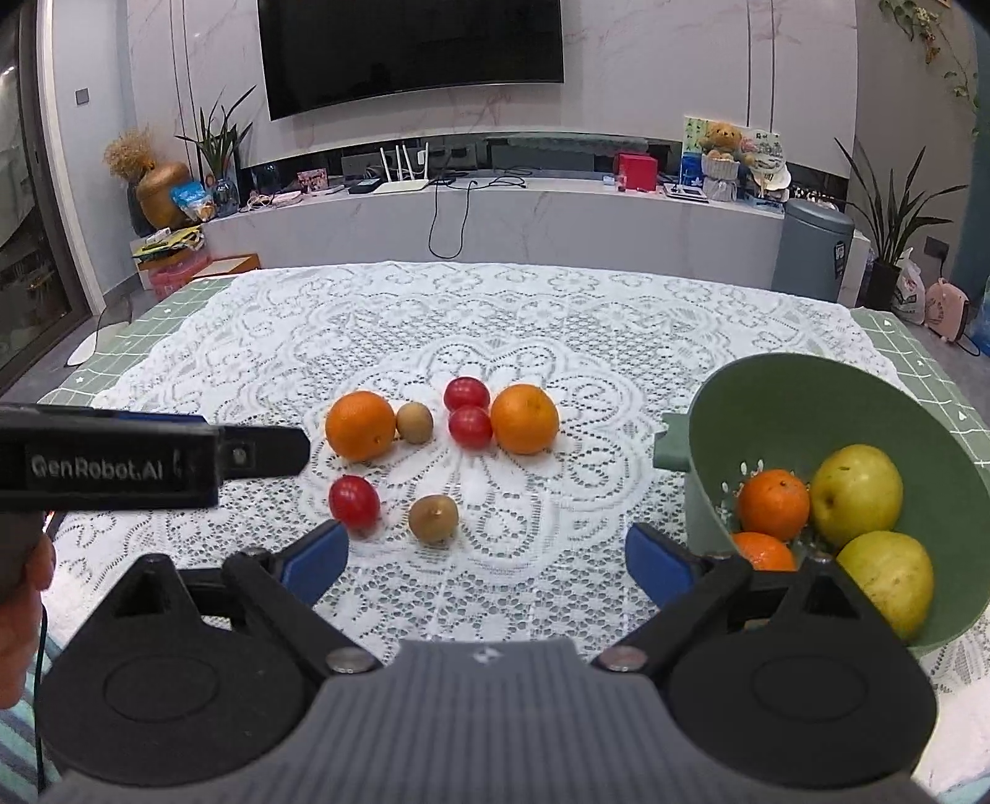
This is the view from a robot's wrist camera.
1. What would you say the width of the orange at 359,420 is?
about 46 millimetres
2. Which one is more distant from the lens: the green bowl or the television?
the television
